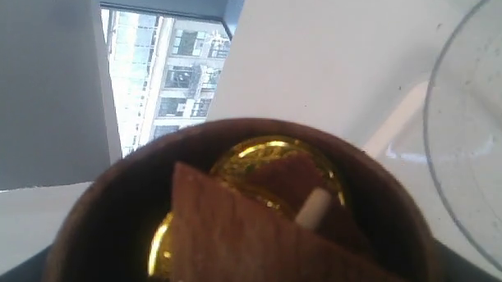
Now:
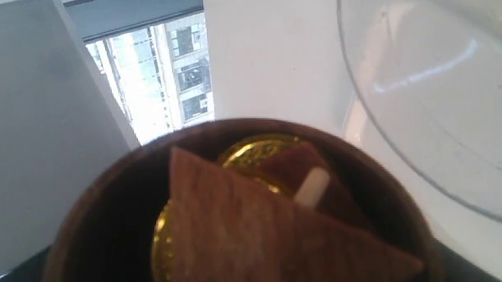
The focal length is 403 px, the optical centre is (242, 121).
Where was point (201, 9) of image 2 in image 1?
[219, 20]
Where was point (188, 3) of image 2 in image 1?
[207, 10]
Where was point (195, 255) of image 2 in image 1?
moved
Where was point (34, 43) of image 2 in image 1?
out of view
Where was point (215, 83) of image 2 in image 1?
[217, 94]
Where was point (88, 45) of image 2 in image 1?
[97, 8]
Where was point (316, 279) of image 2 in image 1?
on the gripper
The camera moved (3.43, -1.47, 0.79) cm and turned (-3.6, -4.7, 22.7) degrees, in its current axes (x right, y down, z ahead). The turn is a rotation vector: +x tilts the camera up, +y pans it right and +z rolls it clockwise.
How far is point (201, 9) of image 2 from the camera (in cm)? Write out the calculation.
In image 1: (219, 20)
Lens distortion: small
Without the rotation = (219, 20) rotated by (3.6, 4.7, -22.7) degrees = (209, 4)
Parallax in x = 209 - 201 = 8 px, too small to triangulate
Estimated depth ≈ 227.0 cm
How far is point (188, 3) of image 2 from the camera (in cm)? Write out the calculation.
In image 1: (207, 10)
Lens distortion: small
Without the rotation = (207, 10) rotated by (3.6, 4.7, -22.7) degrees = (194, 0)
Parallax in x = 194 - 188 = 6 px, too small to triangulate
Estimated depth ≈ 221.7 cm
